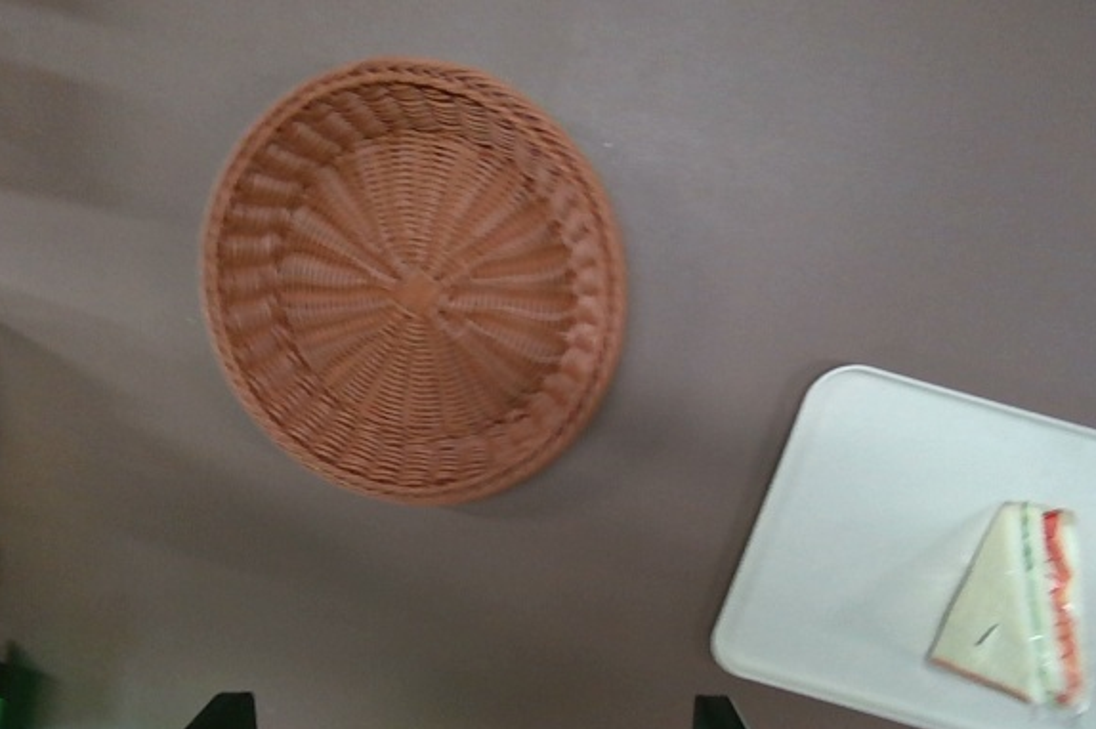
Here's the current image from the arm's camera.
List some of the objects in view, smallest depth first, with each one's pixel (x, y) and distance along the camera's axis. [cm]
- brown wicker basket: [413, 275]; 53.6 cm
- sandwich: [1012, 624]; 57.0 cm

